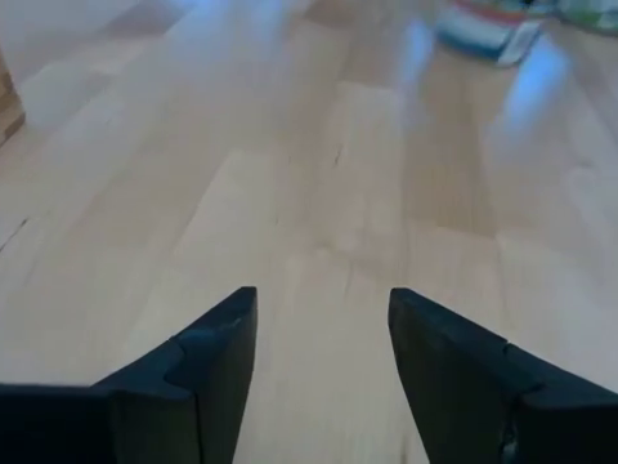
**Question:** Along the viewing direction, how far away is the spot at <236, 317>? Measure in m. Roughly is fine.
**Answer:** 0.09 meters

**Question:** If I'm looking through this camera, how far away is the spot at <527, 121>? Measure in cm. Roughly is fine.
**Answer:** 30 centimeters

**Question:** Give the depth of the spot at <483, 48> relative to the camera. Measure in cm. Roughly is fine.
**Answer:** 35 centimeters

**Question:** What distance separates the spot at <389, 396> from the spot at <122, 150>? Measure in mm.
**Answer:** 170 millimeters

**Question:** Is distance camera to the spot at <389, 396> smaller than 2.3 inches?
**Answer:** No

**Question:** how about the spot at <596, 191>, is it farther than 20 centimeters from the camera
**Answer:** Yes

